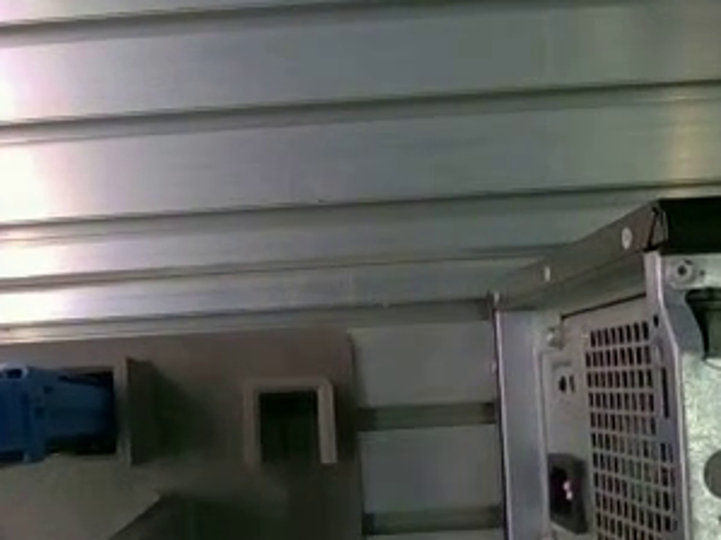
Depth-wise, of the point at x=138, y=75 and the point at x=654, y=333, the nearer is the point at x=654, y=333.
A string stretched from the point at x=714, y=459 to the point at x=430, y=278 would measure 7.3 inches.
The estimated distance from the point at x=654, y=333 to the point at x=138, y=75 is 9.5 inches.
